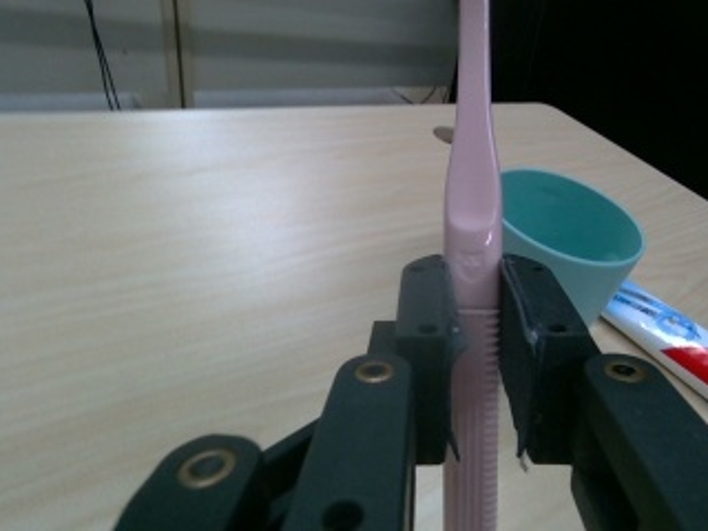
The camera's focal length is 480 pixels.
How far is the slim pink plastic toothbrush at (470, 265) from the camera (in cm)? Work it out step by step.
Physical size ≈ 1.0 cm
Edges: (448, 265), (498, 265)
Apparent size = 498 − 448 = 50 px
Depth = focal length × physical size / apparent size = 480 × 1.0 / 50 = 9.6 cm
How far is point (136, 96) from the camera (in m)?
1.284
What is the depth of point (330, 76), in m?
1.591
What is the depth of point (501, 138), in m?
0.576
